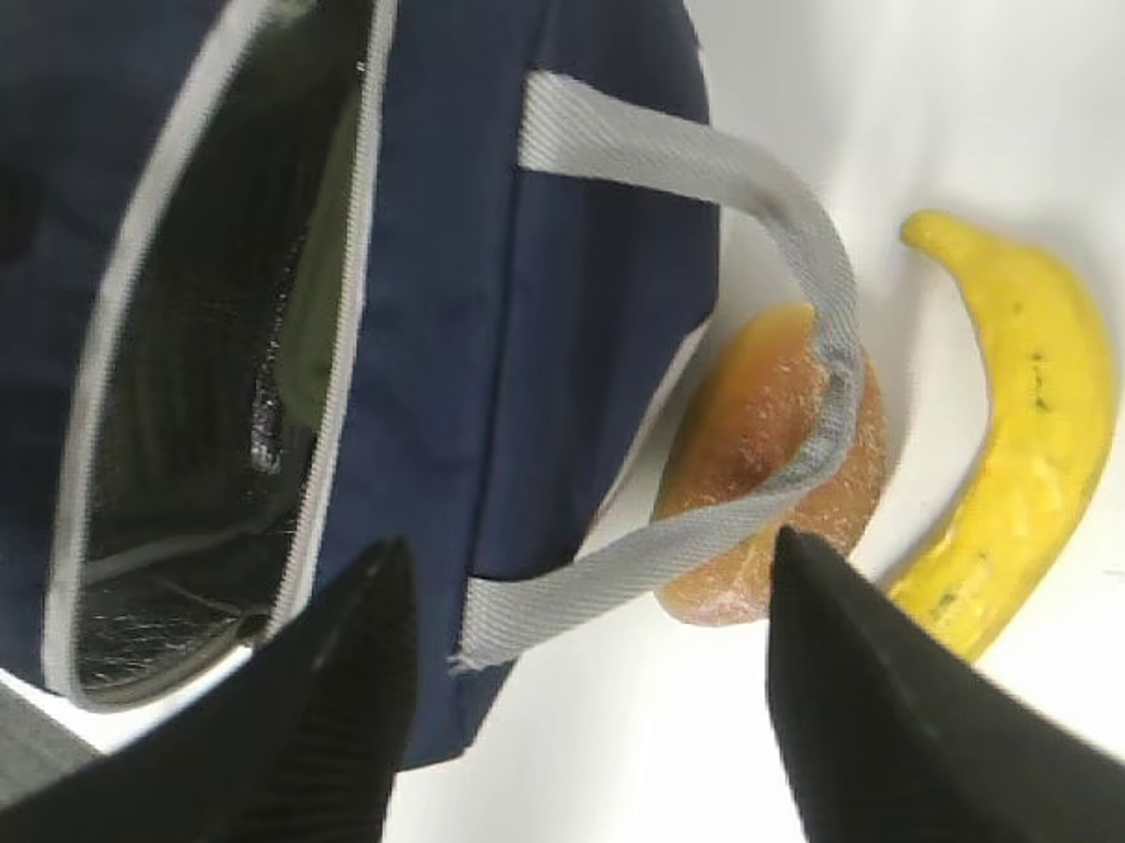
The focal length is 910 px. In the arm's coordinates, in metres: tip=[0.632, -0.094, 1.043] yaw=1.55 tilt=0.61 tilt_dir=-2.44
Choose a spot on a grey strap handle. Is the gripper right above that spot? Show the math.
Grey strap handle: at (830, 298)
Going straight down, the gripper lands at: (825, 496)
Gap right in the picture ~ 0.010 m
Gap up in the picture ~ 0.058 m
Picture right, in the arm's axes = (cos(yaw), sin(yaw)) = (cos(1.55), sin(1.55)) = (0.021, 1.000)
Picture up, in the arm's axes = (-sin(yaw), cos(yaw)) = (-1.000, 0.021)
Move = gap right * picture right + gap up * picture up = 0.010 * (0.021, 1.000) + 0.058 * (-1.000, 0.021) = (-0.058, 0.011) m
Goal = tip + move = (0.632, -0.094) + (-0.058, 0.011) = (0.574, -0.083) m
Distance to move = sqrt((-0.058)**2 + 0.011**2) = 0.059 m
Lined up (within 0.02 m)? 0.059 >= 0.02, so no
